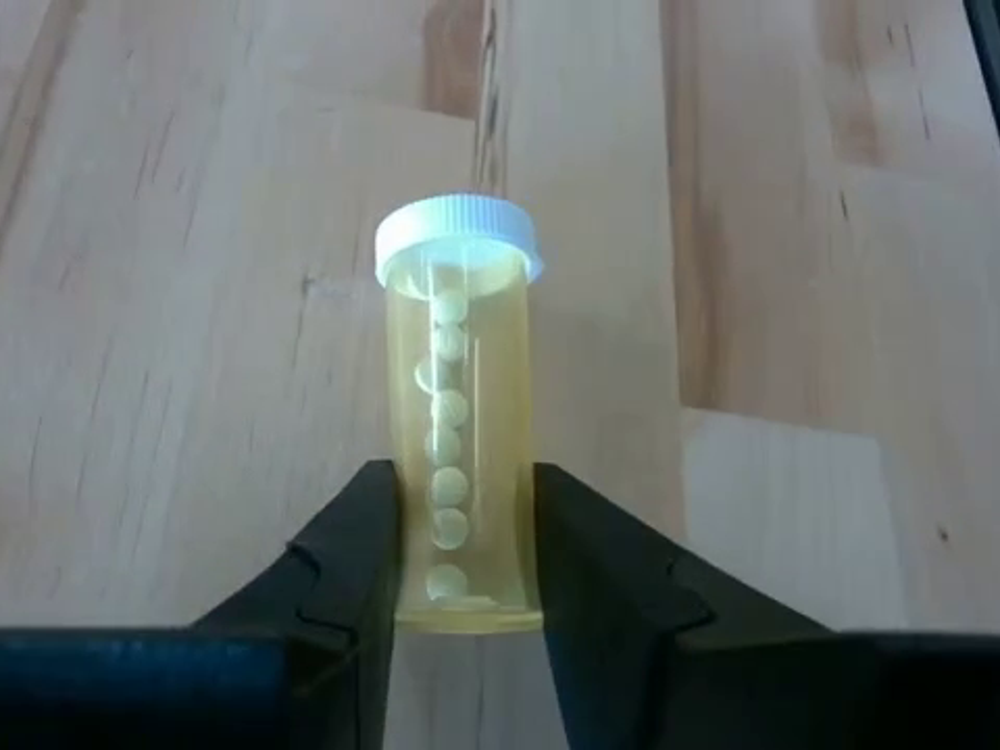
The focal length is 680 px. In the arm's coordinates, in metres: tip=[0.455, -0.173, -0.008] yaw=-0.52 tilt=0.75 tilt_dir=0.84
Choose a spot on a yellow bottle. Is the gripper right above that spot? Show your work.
Yellow bottle: pixel (467, 451)
Going straight down, the gripper lands at: (475, 498)
Error right in the image ≈ -0.006 m
Error up in the image ≈ 0.002 m
Image right, in the arm's axes = (cos(yaw), sin(yaw)) = (cos(-0.52), sin(-0.52)) = (0.868, -0.497)
Image up, in the arm's axes = (-sin(yaw), cos(yaw)) = (0.497, 0.868)
Move = error right × image right + error up × image up = -0.006 × (0.868, -0.497) + 0.002 × (0.497, 0.868) = (-0.004, 0.005) m
Target = tip + move = (0.455, -0.173) + (-0.004, 0.005) = (0.451, -0.168) m
Length of the move = √((-0.004)² + 0.005²) = 0.006 m
Lined up (within 0.02 m)? 0.006 < 0.02, so yes
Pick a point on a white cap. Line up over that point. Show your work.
White cap: pixel (457, 238)
Going straight down, the gripper lands at: (475, 498)
Error right in the image ≈ -0.008 m
Error up in the image ≈ 0.032 m
Image right, in the arm's axes = (cos(yaw), sin(yaw)) = (cos(-0.52), sin(-0.52)) = (0.868, -0.497)
Image up, in the arm's axes = (-sin(yaw), cos(yaw)) = (0.497, 0.868)
Move = error right × image right + error up × image up = -0.008 × (0.868, -0.497) + 0.032 × (0.497, 0.868) = (0.009, 0.032) m
Target = tip + move = (0.455, -0.173) + (0.009, 0.032) = (0.464, -0.141) m
Length of the move = √(0.009² + 0.032²) = 0.033 m
Already lined up (within 0.02 m)? 0.033 ≥ 0.02, so no
